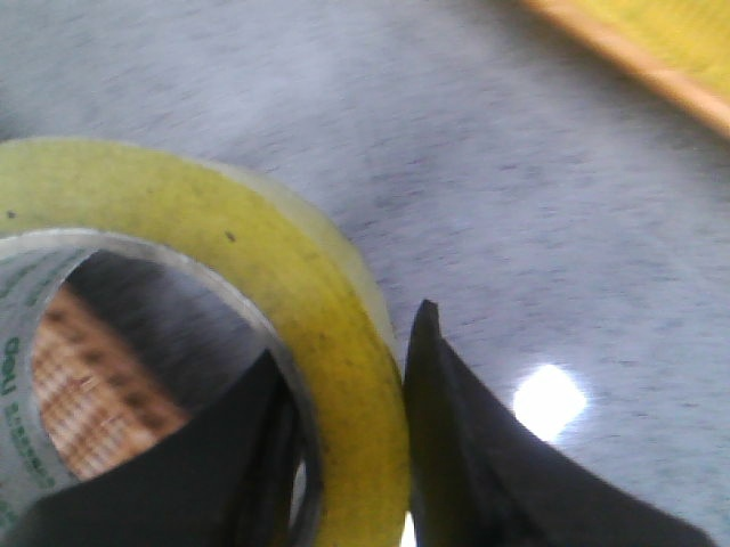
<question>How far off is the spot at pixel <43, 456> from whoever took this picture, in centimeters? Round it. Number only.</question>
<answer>13</answer>
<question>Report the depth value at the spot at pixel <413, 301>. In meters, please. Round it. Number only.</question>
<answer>0.26</answer>
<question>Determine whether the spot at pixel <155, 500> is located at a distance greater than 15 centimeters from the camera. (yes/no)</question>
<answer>No.</answer>
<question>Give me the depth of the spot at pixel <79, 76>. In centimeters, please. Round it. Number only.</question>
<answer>30</answer>
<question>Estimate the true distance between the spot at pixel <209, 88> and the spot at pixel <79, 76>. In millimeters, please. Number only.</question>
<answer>71</answer>
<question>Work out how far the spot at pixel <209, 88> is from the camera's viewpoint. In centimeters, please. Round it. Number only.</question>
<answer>29</answer>
